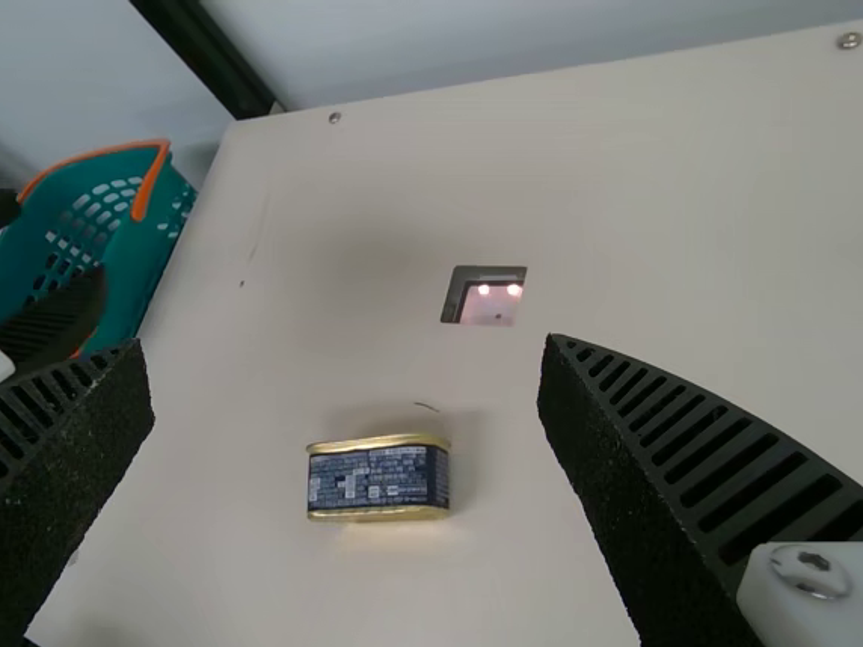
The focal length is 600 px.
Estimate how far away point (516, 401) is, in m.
0.419
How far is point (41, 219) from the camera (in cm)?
81.3
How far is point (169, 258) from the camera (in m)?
0.685
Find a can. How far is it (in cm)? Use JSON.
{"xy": [377, 480], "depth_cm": 38.6}
